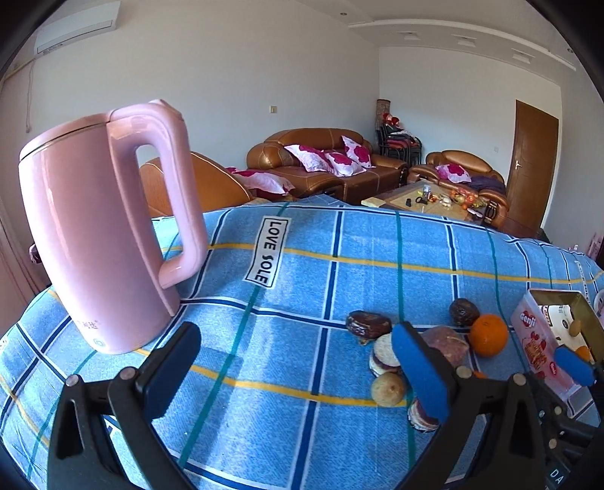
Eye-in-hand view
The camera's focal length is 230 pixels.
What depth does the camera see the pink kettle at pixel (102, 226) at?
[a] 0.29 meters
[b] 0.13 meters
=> [b] 0.13 meters
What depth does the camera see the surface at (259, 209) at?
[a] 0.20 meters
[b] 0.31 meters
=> [b] 0.31 meters
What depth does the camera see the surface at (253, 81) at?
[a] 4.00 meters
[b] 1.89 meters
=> [b] 1.89 meters
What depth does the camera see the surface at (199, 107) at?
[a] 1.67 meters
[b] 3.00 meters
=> [a] 1.67 meters
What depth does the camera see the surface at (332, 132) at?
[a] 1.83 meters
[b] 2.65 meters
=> [b] 2.65 meters
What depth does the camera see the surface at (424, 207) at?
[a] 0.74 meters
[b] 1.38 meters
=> [b] 1.38 meters
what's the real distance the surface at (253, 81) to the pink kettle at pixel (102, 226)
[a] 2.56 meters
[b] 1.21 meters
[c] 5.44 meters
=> [a] 2.56 meters
